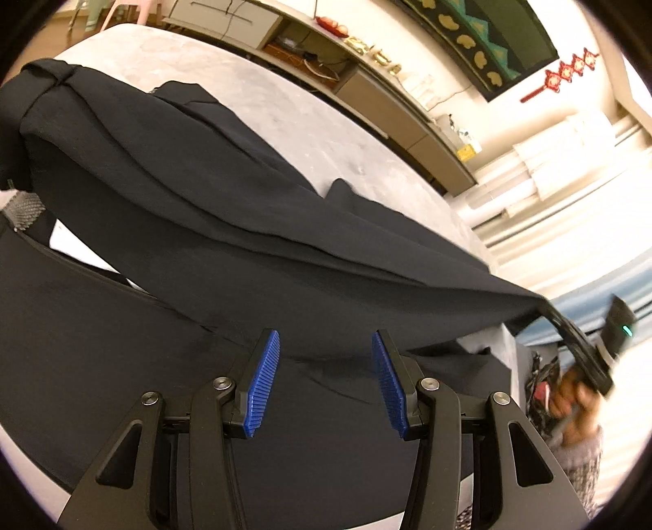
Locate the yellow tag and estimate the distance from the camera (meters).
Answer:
[465,153], 1.436 meters

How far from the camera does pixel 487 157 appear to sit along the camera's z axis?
156.8cm

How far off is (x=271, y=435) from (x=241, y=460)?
3.0 centimetres

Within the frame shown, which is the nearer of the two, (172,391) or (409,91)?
(172,391)

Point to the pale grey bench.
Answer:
[285,118]

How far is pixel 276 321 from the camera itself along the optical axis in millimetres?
180

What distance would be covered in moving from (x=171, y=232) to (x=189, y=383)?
0.104m

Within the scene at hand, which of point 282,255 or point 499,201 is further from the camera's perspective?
point 499,201

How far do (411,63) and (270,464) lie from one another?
72.37 inches

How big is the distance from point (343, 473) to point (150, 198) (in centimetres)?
26.3

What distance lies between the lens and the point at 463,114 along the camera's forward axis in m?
1.332

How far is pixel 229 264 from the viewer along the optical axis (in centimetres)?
17.2

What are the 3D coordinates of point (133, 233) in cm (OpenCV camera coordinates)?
(-13.3, -2.6, 14.0)

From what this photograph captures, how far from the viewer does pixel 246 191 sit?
18.5 cm

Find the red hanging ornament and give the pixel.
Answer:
(560, 77)

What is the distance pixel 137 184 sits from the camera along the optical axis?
0.143m

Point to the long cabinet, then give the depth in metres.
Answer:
(412, 122), 1.211 metres

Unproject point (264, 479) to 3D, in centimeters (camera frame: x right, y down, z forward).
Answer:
(-4.1, 14.7, 12.8)

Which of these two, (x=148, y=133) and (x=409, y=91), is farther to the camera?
(x=409, y=91)

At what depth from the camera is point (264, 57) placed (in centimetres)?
94.7

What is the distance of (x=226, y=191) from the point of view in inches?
6.93
